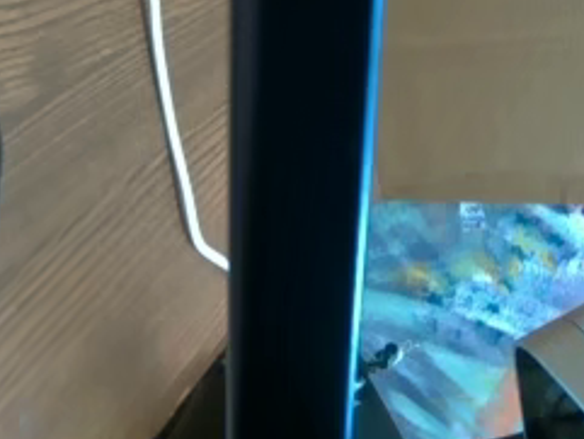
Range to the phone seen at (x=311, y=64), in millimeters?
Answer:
54mm.
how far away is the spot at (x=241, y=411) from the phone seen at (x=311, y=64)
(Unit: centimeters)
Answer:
2.9cm.
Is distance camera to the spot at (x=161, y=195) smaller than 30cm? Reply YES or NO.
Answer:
NO.
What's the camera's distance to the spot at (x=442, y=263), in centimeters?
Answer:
113.7cm.
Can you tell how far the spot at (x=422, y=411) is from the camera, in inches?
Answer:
50.6in.
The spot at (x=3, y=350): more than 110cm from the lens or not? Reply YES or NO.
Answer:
NO.
